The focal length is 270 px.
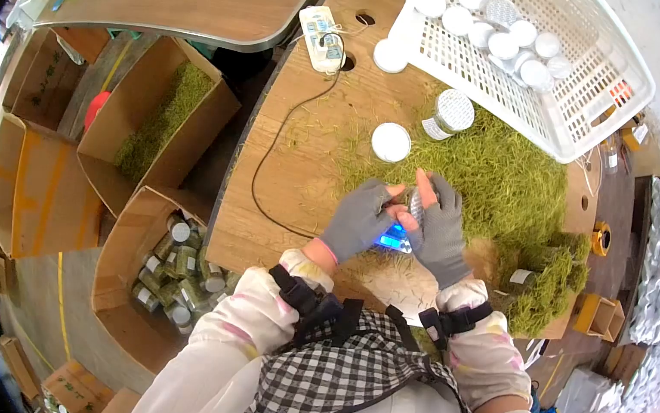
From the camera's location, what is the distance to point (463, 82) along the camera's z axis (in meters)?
0.45

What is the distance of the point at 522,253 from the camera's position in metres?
0.59

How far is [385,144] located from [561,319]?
0.92m

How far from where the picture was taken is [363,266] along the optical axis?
0.54 meters

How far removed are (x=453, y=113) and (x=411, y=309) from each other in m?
0.43

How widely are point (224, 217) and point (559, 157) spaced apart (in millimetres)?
792

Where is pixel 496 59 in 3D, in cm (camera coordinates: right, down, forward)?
(44.9, -40.8, 54.0)

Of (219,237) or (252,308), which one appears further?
(219,237)

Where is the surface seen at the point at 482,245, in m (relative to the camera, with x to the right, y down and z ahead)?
(0.373, 0.102, 0.573)

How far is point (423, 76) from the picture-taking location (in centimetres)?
56.2

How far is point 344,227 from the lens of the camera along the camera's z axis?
1.155 ft

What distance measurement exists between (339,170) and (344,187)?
0.04 meters

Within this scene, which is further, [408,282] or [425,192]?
[408,282]

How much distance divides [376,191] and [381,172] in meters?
0.19

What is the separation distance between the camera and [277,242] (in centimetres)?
52.2

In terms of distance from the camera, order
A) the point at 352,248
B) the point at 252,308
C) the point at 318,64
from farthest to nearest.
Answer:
the point at 318,64
the point at 352,248
the point at 252,308

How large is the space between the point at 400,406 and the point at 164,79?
62.78 inches

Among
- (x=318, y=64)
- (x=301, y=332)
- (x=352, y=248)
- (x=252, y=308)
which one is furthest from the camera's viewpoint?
(x=318, y=64)

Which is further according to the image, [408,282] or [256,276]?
[408,282]

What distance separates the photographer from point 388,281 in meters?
0.55

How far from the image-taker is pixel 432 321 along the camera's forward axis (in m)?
0.36

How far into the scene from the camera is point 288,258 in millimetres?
343

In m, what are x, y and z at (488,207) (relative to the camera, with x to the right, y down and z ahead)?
(0.364, 0.005, 0.535)
